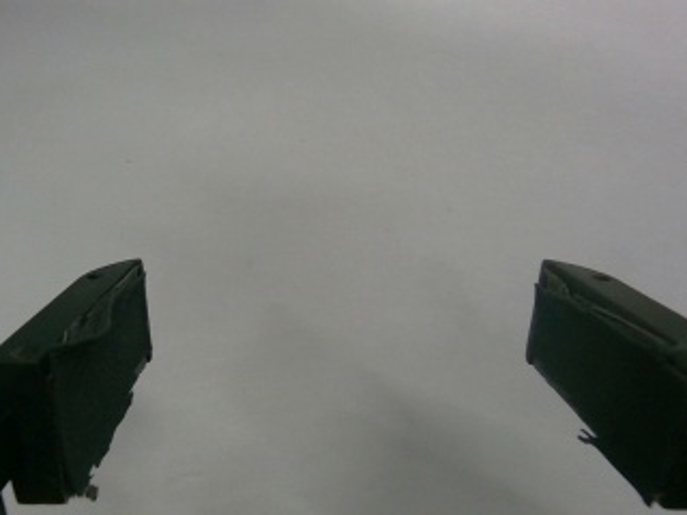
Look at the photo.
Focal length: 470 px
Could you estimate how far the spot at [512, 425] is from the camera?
13.1 cm
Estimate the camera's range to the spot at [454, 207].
17.2 cm
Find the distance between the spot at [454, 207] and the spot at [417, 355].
6.0 cm
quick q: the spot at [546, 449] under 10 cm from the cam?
no
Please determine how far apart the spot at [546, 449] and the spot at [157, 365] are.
10.6 cm
